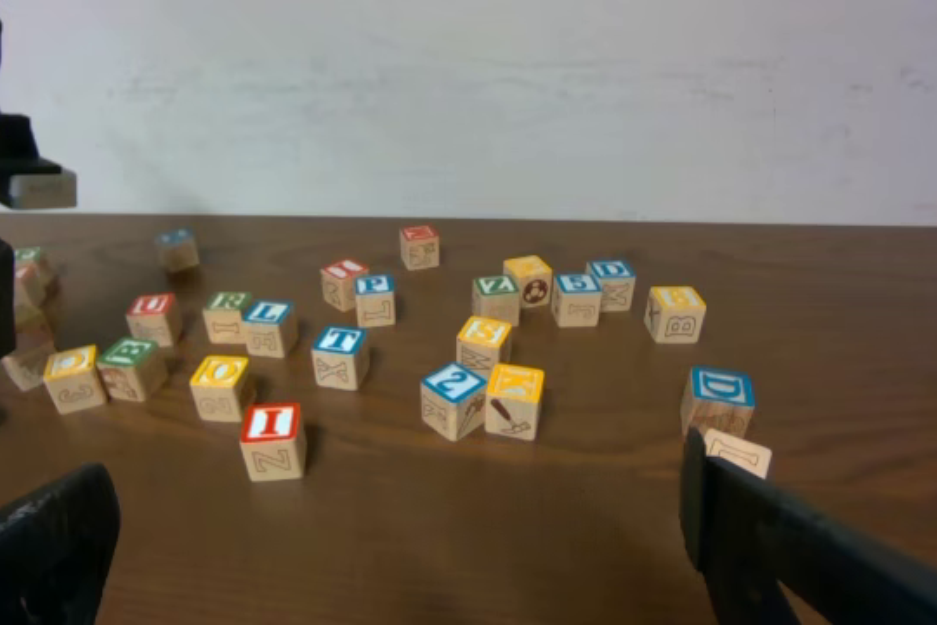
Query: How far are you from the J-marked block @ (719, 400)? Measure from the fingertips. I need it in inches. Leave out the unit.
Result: 11.0
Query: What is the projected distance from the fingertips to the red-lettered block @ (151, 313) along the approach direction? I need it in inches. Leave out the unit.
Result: 12.0
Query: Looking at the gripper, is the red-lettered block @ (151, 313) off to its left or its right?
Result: left
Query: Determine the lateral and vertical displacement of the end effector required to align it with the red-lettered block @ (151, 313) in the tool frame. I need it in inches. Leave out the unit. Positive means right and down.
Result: (-7.2, 4.1)
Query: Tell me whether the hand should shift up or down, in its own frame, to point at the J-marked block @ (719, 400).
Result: down
